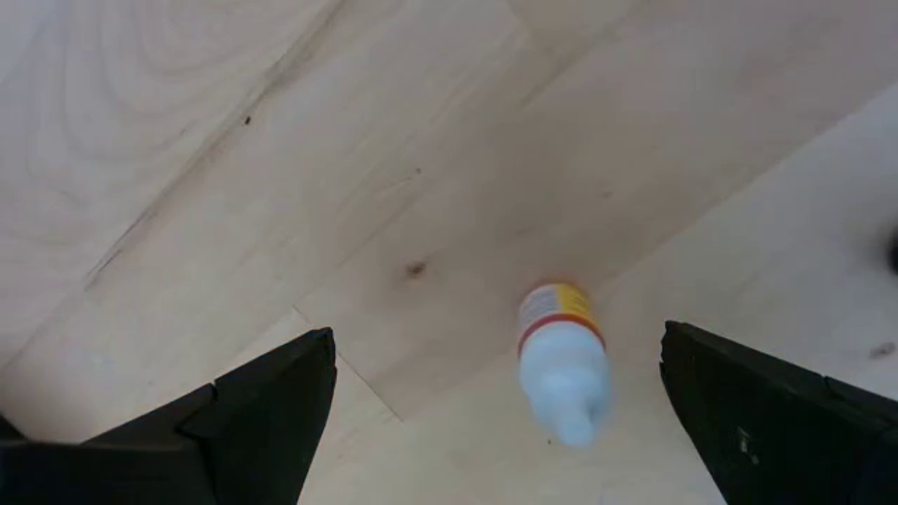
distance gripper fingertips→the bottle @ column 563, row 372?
20 mm
